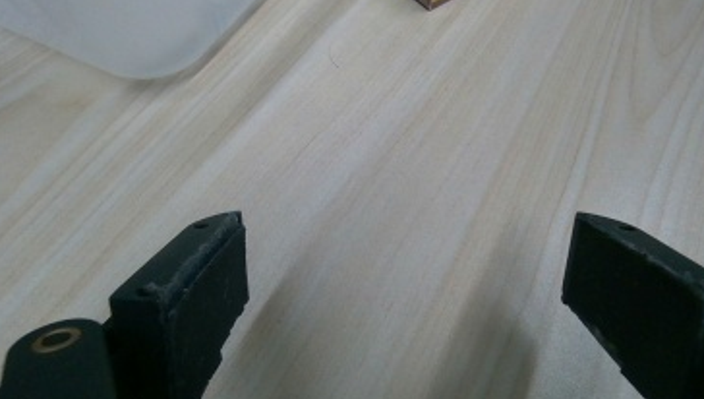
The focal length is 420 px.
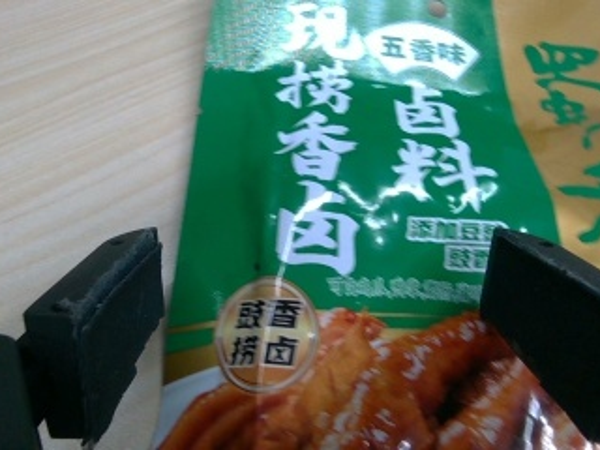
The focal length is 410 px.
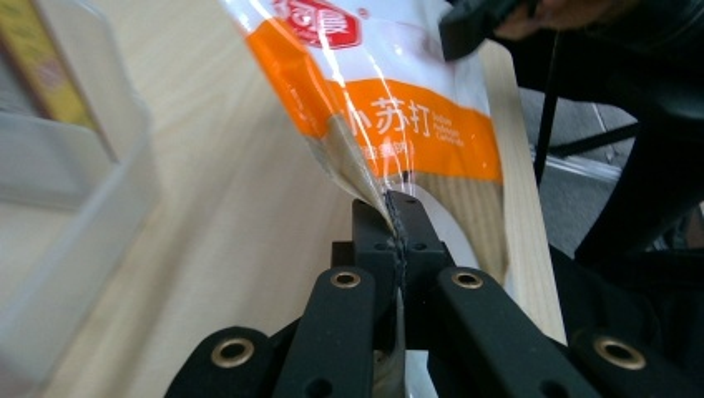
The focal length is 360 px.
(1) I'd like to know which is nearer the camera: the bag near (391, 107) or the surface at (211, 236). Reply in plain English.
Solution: Weighing the bag near (391, 107) against the surface at (211, 236) for camera distance, the nearer is the bag near (391, 107).
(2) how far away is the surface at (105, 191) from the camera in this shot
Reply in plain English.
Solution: From the look of it, the surface at (105, 191) is 0.140 m from the camera.
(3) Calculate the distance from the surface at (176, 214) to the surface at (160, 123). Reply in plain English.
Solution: The distance from the surface at (176, 214) to the surface at (160, 123) is 0.080 m.
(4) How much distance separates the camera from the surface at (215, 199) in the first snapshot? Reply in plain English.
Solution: The surface at (215, 199) in the first snapshot has a depth from the camera of 0.131 m.
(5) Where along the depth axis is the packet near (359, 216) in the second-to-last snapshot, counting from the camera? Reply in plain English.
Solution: The range from the camera to the packet near (359, 216) in the second-to-last snapshot is 0.110 m.
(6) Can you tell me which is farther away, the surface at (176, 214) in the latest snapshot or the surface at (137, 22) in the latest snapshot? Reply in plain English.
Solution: Of the surface at (176, 214) in the latest snapshot and the surface at (137, 22) in the latest snapshot, the one farther from the camera is the surface at (137, 22) in the latest snapshot.
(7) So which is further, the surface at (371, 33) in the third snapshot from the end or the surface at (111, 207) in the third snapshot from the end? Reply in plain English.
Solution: Of the surface at (371, 33) in the third snapshot from the end and the surface at (111, 207) in the third snapshot from the end, the more remote from the camera is the surface at (371, 33) in the third snapshot from the end.
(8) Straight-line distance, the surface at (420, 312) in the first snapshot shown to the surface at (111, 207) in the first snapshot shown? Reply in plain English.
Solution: The Euclidean distance from the surface at (420, 312) in the first snapshot shown to the surface at (111, 207) in the first snapshot shown measures 0.097 m.
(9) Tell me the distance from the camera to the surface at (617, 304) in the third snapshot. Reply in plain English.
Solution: The range from the camera to the surface at (617, 304) in the third snapshot is 0.282 m.
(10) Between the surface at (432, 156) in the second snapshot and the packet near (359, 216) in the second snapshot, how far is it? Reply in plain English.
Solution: Straight-line distance, the packet near (359, 216) in the second snapshot to the surface at (432, 156) in the second snapshot: 0.032 m.
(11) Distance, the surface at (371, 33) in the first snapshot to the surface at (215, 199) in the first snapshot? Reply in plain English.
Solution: The segment joining the surface at (371, 33) in the first snapshot and the surface at (215, 199) in the first snapshot has a length of 0.090 m.
